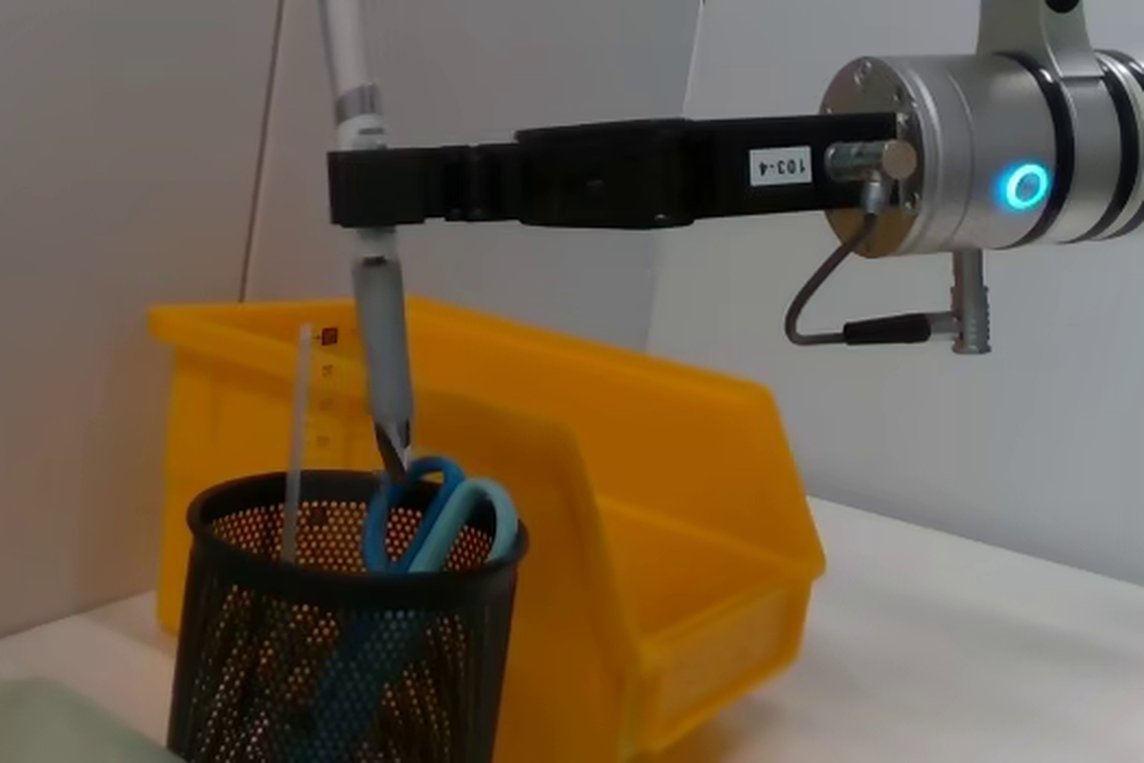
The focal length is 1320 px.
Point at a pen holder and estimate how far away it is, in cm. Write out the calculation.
Position in the image: (314, 659)
Edges: (183, 609), (506, 638)
Span in pixels = √((506 - 183)² + (638 - 609)²) = 324 px
Physical span ≈ 7.5 cm
Distance from the camera = focal length · physical span / span in pixels = 1320 · 7.5 / 324 = 30.6 cm
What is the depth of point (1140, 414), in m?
0.773
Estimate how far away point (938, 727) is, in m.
0.518
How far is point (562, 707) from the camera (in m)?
0.397
